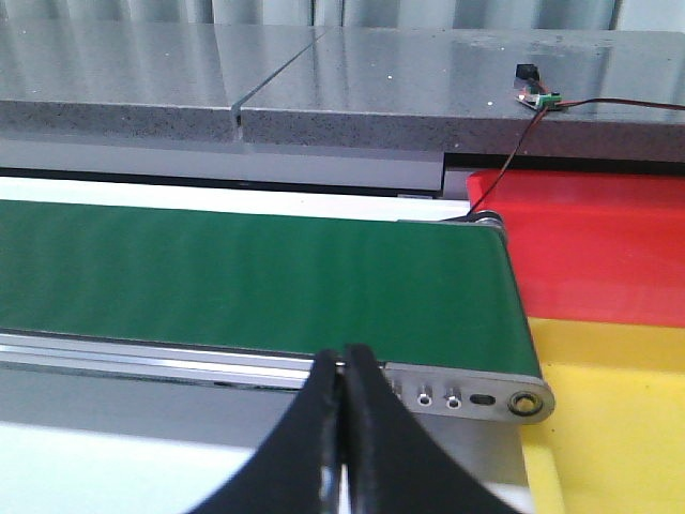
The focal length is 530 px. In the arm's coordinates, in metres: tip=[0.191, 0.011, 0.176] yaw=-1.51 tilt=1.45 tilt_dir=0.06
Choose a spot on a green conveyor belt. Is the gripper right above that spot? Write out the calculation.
Green conveyor belt: pixel (422, 291)
Where the gripper would land: below the image
Offset right in the image ≈ 0.042 m
Offset up in the image ≈ 0.174 m
Image right, in the arm's axes = (cos(yaw), sin(yaw)) = (cos(-1.51), sin(-1.51)) = (0.061, -0.998)
Image up, in the arm's axes = (-sin(yaw), cos(yaw)) = (0.998, 0.061)
Move = offset right × image right + offset up × image up = 0.042 × (0.061, -0.998) + 0.174 × (0.998, 0.061) = (0.176, -0.031) m
Goal = tip + move = (0.191, 0.011) + (0.176, -0.031) = (0.367, -0.020) m
Length of the move = √(0.176² + (-0.031)²) = 0.179 m
Lined up (within 0.02 m)? 0.179 ≥ 0.02, so no
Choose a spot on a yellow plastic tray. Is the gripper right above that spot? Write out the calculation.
Yellow plastic tray: pixel (607, 454)
Where the gripper would land: below the image
Offset right in the image ≈ 0.137 m
Offset up in the image ≈ 0.118 m
Image right, in the arm's axes = (cos(yaw), sin(yaw)) = (cos(-1.51), sin(-1.51)) = (0.061, -0.998)
Image up, in the arm's axes = (-sin(yaw), cos(yaw)) = (0.998, 0.061)
Move = offset right × image right + offset up × image up = 0.137 × (0.061, -0.998) + 0.118 × (0.998, 0.061) = (0.126, -0.130) m
Goal = tip + move = (0.191, 0.011) + (0.126, -0.130) = (0.317, -0.119) m
Length of the move = √(0.126² + (-0.130)²) = 0.181 m
Lined up (within 0.02 m)? 0.181 ≥ 0.02, so no
